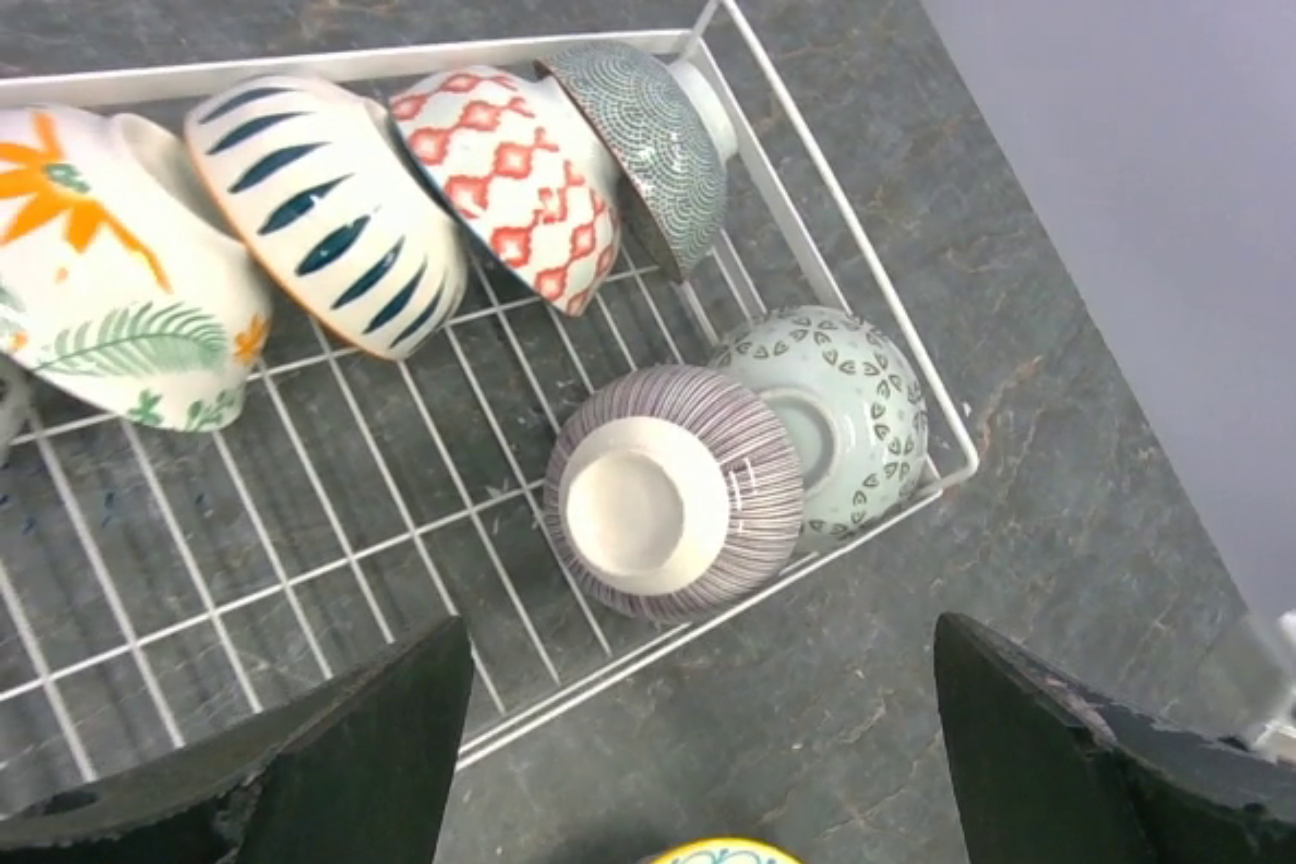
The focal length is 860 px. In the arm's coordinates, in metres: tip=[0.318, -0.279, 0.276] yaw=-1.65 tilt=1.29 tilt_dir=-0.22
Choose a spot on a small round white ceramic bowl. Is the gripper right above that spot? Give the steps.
Small round white ceramic bowl: pixel (297, 162)
Spot straight below the gripper: (446, 767)
Error right in the image: about -0.089 m
Error up in the image: about 0.177 m
Image right, in the arm's axes = (cos(yaw), sin(yaw)) = (cos(-1.65), sin(-1.65)) = (-0.079, -0.997)
Image up, in the arm's axes = (-sin(yaw), cos(yaw)) = (0.997, -0.079)
Move = error right * image right + error up * image up = -0.089 * (-0.079, -0.997) + 0.177 * (0.997, -0.079) = (0.183, 0.075) m
New position = tip + move = (0.318, -0.279) + (0.183, 0.075) = (0.501, -0.204) m
Length of the move = sqrt(0.183^2 + 0.075^2) = 0.198 m
Lined up (within 0.02 m)? 0.198 >= 0.02, so no
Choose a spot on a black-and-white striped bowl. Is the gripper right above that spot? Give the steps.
Black-and-white striped bowl: pixel (701, 402)
Spot straight below the gripper: (446, 767)
Error right in the image: about 0.063 m
Error up in the image: about 0.127 m
Image right, in the arm's axes = (cos(yaw), sin(yaw)) = (cos(-1.65), sin(-1.65)) = (-0.079, -0.997)
Image up, in the arm's axes = (-sin(yaw), cos(yaw)) = (0.997, -0.079)
Move = error right * image right + error up * image up = 0.063 * (-0.079, -0.997) + 0.127 * (0.997, -0.079) = (0.122, -0.073) m
New position = tip + move = (0.318, -0.279) + (0.122, -0.073) = (0.440, -0.352) m
Length of the move = sqrt(0.122^2 + (-0.073)^2) = 0.142 m
Lined up (within 0.02 m)? 0.142 >= 0.02, so no
